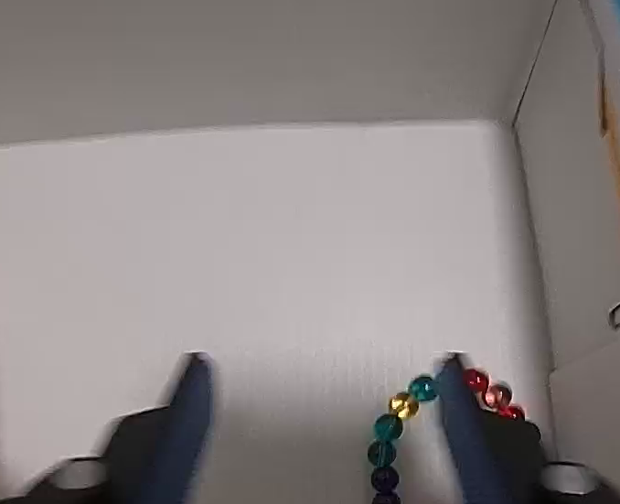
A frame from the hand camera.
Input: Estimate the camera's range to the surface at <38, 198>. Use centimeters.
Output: That's 24.3 cm.
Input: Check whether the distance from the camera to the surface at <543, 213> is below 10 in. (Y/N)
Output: Y.
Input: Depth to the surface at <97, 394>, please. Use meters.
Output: It's 0.206 m away.
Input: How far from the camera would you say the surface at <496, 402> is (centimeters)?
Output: Looks like 19.0 cm.
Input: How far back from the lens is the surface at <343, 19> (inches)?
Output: 7.4 in, roughly.
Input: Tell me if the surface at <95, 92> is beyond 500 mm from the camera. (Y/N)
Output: N.
